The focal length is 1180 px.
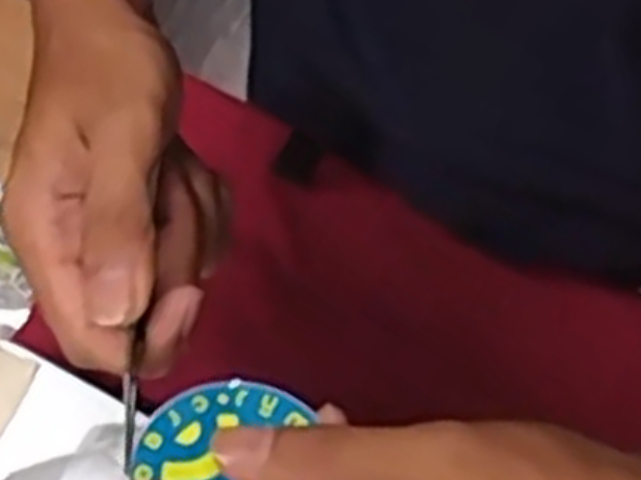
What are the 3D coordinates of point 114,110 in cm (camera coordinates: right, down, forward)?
(-6.4, -4.1, 36.7)

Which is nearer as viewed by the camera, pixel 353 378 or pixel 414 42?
pixel 414 42

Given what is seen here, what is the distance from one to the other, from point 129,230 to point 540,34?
158 mm

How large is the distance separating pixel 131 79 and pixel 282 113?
0.32 meters

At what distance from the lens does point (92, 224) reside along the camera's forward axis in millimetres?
353

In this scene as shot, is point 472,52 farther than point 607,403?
No

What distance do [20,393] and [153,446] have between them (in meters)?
0.26

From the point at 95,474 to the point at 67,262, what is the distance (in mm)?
230

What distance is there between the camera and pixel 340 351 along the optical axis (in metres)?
0.76

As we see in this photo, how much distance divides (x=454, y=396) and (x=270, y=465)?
432 millimetres

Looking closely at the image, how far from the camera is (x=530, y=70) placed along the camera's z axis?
430 millimetres

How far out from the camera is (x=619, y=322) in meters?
0.75

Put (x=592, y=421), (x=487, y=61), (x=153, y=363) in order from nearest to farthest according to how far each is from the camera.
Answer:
(x=153, y=363) < (x=487, y=61) < (x=592, y=421)

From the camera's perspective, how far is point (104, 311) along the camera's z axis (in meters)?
0.35

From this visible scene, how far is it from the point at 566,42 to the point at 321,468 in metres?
0.17

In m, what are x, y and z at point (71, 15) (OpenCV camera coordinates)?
(-0.083, -0.075, 0.389)

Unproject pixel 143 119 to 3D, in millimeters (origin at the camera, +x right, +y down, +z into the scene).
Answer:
(-55, -38, 366)

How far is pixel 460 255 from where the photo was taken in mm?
771

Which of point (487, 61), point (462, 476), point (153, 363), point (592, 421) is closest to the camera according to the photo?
point (462, 476)

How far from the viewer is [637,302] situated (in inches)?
29.51

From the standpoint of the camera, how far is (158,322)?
360mm

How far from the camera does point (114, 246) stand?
35.2 cm

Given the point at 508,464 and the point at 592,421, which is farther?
the point at 592,421
